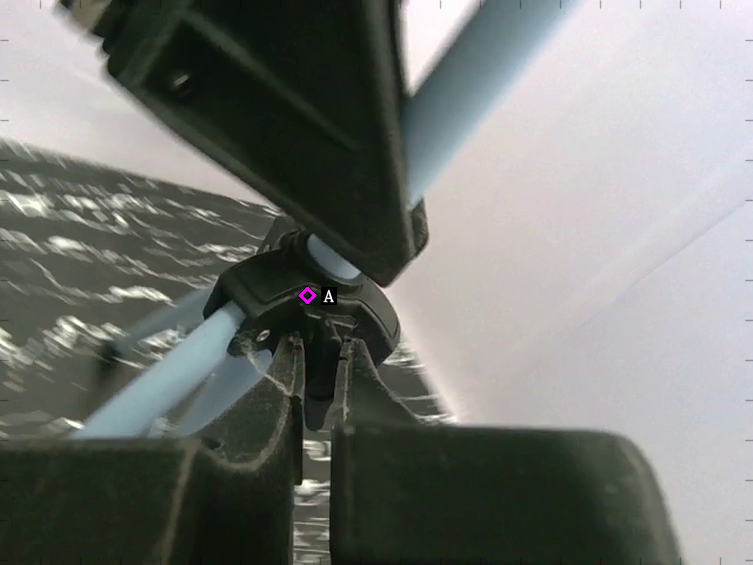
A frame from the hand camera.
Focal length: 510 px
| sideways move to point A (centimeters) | 0.5 left |
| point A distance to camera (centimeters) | 14.4 |
